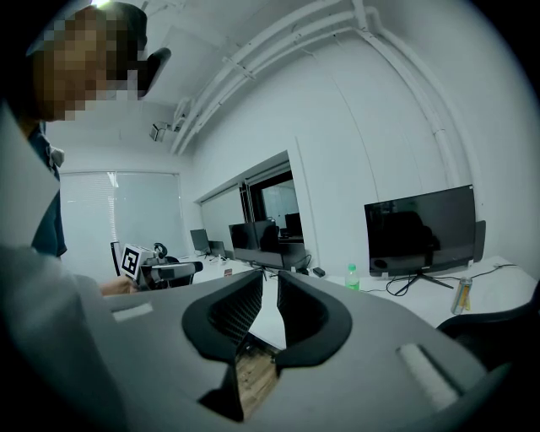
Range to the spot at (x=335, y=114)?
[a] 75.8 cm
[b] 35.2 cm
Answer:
a
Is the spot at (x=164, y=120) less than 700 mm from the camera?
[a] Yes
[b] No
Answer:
b
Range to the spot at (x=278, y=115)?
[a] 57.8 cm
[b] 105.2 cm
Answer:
b
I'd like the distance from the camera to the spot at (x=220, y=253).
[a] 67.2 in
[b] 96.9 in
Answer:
a
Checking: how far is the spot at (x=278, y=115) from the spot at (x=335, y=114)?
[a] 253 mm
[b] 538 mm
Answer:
b
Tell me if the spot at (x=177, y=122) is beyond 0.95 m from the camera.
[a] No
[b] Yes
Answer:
b
